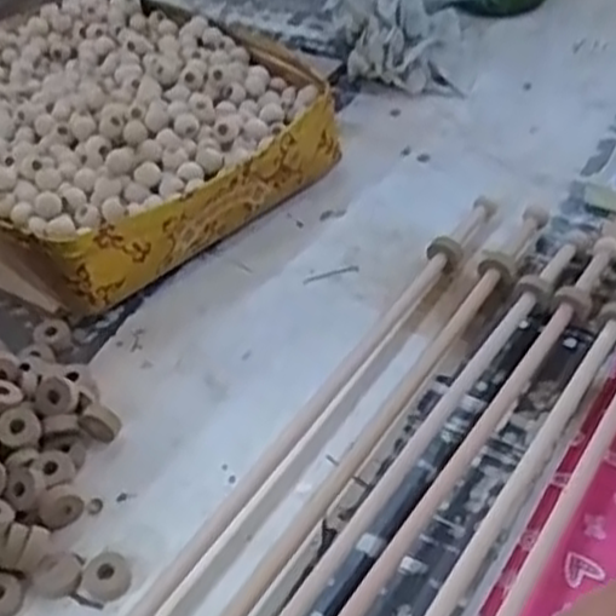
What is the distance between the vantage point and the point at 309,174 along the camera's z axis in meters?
0.72

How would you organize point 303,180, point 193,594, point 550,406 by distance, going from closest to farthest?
1. point 193,594
2. point 550,406
3. point 303,180

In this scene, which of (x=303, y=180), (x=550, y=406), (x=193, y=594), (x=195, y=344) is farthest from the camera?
(x=303, y=180)

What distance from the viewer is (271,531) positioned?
50.2 centimetres

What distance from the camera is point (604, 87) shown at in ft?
2.67

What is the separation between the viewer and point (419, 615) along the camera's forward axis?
0.46 metres

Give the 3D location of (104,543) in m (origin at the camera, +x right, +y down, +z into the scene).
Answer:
(-0.115, 0.133, 0.501)

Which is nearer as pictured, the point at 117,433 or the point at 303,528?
the point at 303,528

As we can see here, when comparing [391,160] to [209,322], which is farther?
[391,160]

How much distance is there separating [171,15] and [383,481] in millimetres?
540

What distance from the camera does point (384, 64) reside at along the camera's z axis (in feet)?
2.71

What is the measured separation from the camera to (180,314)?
64.4cm

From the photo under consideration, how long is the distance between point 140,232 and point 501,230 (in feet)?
0.87

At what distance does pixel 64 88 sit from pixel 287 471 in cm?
42.0

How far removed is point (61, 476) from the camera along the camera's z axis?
1.726 feet

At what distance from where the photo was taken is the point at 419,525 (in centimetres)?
50.1

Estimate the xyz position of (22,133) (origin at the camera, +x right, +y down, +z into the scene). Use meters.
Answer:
(-0.229, -0.139, 0.720)

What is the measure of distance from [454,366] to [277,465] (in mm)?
133

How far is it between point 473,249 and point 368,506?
0.24 metres

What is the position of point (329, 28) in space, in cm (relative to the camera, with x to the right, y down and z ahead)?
(2.2, -28.9, 94.3)

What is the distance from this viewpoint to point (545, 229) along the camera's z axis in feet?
2.20

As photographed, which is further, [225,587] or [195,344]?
[195,344]

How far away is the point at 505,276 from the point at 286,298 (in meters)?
0.15
